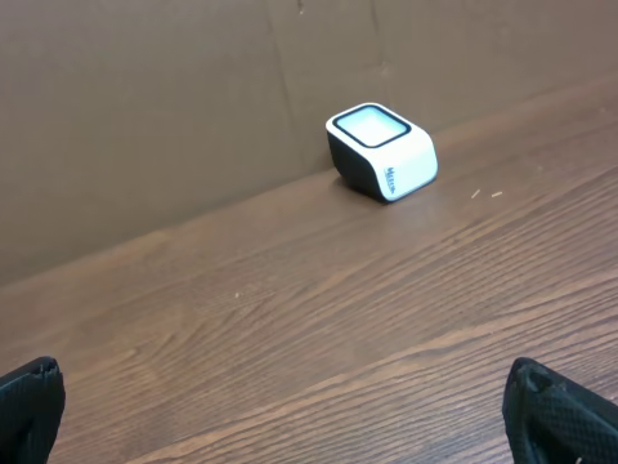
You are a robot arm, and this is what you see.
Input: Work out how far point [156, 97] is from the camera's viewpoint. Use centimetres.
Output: 54.8
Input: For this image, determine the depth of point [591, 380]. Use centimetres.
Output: 26.5
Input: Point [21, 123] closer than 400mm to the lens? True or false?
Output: False.
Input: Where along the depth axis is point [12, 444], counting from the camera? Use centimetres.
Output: 7.6
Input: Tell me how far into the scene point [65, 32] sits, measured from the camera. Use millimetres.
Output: 487
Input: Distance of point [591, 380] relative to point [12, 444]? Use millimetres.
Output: 301
